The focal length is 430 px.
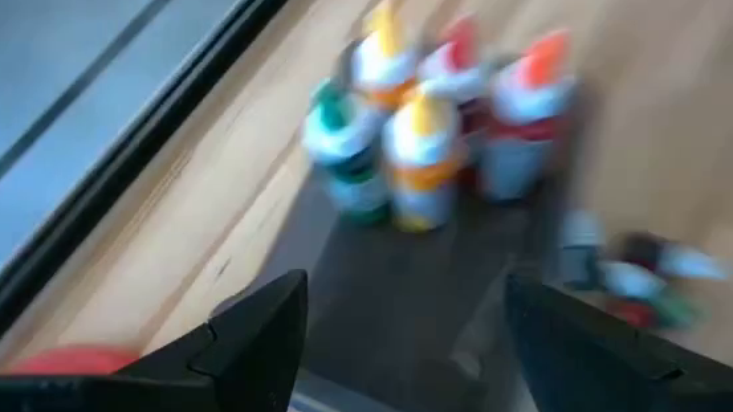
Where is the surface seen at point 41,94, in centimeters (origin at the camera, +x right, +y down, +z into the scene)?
(-120.4, -41.2, 161.6)

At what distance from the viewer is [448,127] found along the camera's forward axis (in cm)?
19.2

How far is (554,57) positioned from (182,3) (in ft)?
6.088

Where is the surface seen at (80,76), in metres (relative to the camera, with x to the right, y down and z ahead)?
(-1.067, -0.483, 1.624)

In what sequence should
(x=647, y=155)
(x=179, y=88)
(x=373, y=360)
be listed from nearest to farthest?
(x=373, y=360)
(x=647, y=155)
(x=179, y=88)

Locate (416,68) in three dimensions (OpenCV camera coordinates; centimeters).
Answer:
(2.5, -6.9, 21.6)

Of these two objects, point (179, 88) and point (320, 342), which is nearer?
point (320, 342)

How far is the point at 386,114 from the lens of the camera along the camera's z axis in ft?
0.746

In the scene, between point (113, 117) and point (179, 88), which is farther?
point (113, 117)

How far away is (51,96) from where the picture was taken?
1605 millimetres

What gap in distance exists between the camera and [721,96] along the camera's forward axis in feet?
0.912

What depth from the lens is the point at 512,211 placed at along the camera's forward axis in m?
0.270

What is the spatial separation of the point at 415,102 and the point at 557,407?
5.07 inches

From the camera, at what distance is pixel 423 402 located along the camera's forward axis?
0.772 ft

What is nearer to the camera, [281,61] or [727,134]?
[727,134]

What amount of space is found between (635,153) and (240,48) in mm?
305

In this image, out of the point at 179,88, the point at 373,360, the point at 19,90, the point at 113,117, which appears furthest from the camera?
the point at 19,90

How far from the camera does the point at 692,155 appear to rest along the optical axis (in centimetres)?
26.6

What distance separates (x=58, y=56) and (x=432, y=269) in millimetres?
1979

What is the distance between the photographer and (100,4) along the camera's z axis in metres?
1.767

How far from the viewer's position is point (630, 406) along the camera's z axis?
2.41 inches

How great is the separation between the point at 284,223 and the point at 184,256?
0.073 m

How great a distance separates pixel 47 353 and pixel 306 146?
0.209 metres
